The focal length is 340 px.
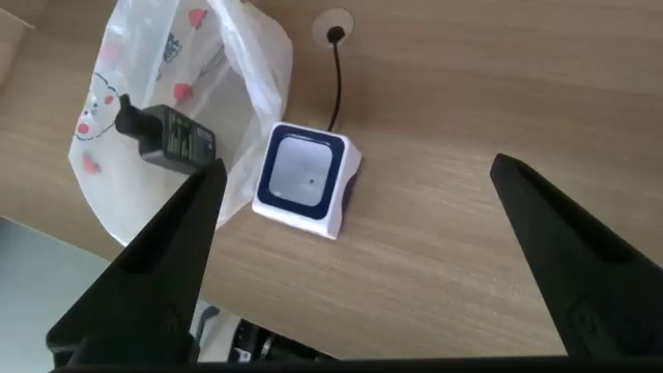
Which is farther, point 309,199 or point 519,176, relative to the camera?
point 309,199

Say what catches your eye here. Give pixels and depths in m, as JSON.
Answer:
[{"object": "scanner", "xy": [304, 178], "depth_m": 0.362}]

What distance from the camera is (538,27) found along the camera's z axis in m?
0.399

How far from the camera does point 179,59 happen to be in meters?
0.475

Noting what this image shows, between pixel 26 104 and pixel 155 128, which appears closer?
pixel 155 128

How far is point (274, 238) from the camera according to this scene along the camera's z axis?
1.369ft

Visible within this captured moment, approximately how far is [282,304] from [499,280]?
24.0 cm

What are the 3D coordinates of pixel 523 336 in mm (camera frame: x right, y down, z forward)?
(189, 150, 332)

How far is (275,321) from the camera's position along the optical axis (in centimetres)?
39.4

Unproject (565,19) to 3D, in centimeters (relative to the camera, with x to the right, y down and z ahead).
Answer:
(27.2, -19.4, 39.3)

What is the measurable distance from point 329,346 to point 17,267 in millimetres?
1700

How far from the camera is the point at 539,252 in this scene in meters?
0.096

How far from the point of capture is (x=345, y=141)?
13.93 inches

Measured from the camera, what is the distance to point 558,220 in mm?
87

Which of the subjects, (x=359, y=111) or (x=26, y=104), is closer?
(x=359, y=111)

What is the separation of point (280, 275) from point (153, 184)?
216 mm

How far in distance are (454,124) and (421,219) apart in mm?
118

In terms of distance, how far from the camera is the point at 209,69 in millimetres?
492
